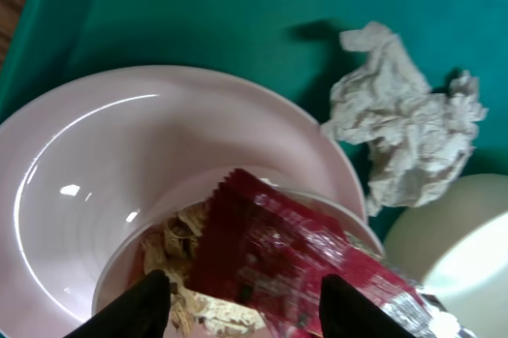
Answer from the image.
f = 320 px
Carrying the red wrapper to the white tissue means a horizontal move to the right in the frame.
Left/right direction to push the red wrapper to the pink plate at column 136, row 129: left.
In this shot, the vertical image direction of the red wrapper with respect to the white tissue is down.
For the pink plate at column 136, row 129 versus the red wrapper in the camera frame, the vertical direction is up.
